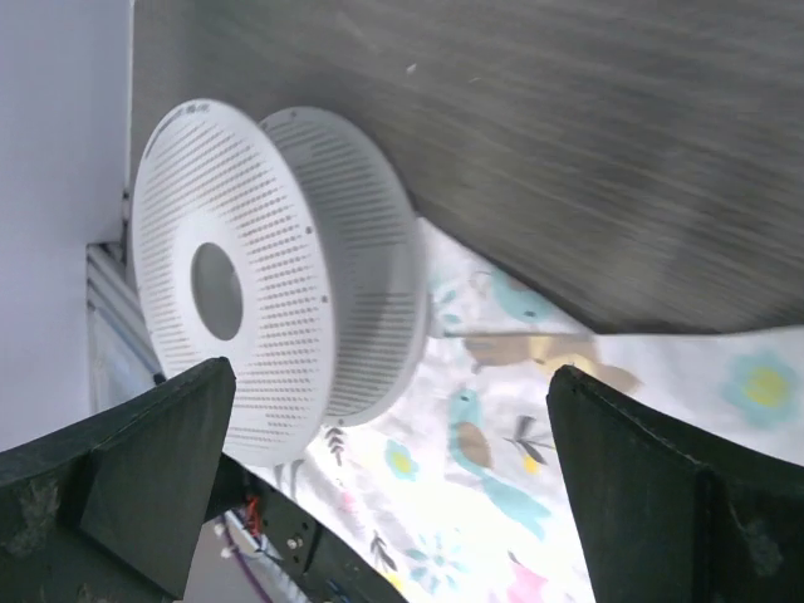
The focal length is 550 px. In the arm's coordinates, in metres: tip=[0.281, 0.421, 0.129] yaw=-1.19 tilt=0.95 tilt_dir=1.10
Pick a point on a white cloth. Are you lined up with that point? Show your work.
White cloth: pixel (434, 484)
Spot straight below the gripper: (562, 311)
Error right in the image ≈ -0.071 m
Error up in the image ≈ -0.110 m
Image right, in the arm's axes = (cos(yaw), sin(yaw)) = (cos(-1.19), sin(-1.19)) = (0.372, -0.928)
Image up, in the arm's axes = (-sin(yaw), cos(yaw)) = (0.928, 0.372)
Move = error right × image right + error up × image up = -0.071 × (0.372, -0.928) + (-0.110) × (0.928, 0.372) = (-0.128, 0.025) m
New position = tip + move = (0.281, 0.421) + (-0.128, 0.025) = (0.153, 0.446) m
Length of the move = √((-0.128)² + 0.025²) = 0.130 m
Lined up (within 0.02 m)? 0.130 ≥ 0.02, so no
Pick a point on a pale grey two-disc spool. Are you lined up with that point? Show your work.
Pale grey two-disc spool: pixel (348, 179)
Spot straight below the gripper: (562, 311)
Error right in the image ≈ -0.129 m
Error up in the image ≈ 0.055 m
Image right, in the arm's axes = (cos(yaw), sin(yaw)) = (cos(-1.19), sin(-1.19)) = (0.372, -0.928)
Image up, in the arm's axes = (-sin(yaw), cos(yaw)) = (0.928, 0.372)
Move = error right × image right + error up × image up = -0.129 × (0.372, -0.928) + 0.055 × (0.928, 0.372) = (0.003, 0.140) m
New position = tip + move = (0.281, 0.421) + (0.003, 0.140) = (0.284, 0.561) m
Length of the move = √(0.003² + 0.140²) = 0.140 m
Lined up (within 0.02 m)? 0.140 ≥ 0.02, so no
